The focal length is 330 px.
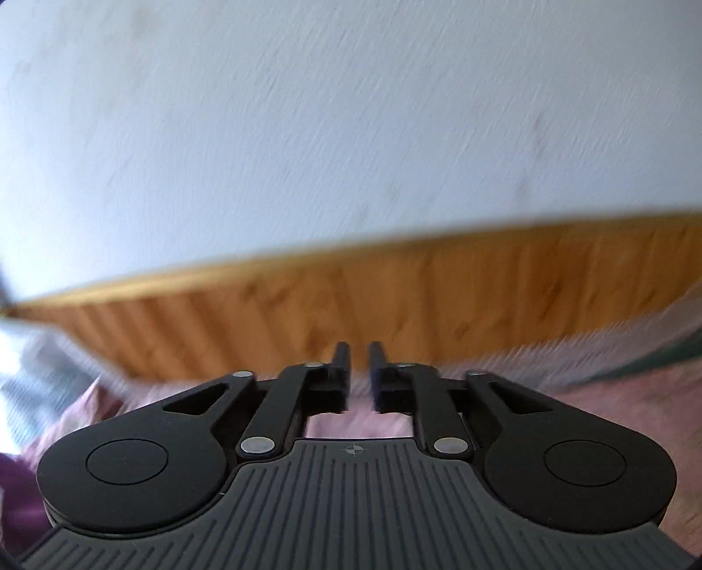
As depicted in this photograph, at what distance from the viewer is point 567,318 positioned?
9.84 inches

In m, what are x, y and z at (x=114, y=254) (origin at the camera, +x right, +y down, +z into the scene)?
(-0.304, -0.044, 0.321)

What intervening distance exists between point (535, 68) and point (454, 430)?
0.744ft

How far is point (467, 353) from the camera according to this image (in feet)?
0.955

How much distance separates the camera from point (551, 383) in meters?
0.276

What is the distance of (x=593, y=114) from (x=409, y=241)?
178 millimetres

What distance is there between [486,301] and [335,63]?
0.219 meters

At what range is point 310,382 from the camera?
0.093m

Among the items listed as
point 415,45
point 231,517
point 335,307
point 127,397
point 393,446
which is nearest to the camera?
point 231,517

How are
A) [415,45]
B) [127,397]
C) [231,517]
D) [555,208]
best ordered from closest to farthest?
[231,517]
[415,45]
[555,208]
[127,397]

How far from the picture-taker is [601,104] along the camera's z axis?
15.6 cm

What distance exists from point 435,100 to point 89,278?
491mm

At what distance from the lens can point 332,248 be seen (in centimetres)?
26.3

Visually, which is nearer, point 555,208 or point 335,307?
point 555,208

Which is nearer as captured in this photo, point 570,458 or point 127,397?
point 570,458

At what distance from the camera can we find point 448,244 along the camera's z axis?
0.241 m

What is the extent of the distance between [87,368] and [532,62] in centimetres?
71.9

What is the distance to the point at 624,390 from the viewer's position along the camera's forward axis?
0.250m

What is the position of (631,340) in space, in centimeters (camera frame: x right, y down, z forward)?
(27.5, 5.0, 24.1)

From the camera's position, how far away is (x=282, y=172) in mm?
237

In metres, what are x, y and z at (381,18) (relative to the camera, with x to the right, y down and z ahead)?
(0.015, -0.183, 0.162)

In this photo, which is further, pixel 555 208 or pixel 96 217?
pixel 96 217

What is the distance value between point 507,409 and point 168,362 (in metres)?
0.462
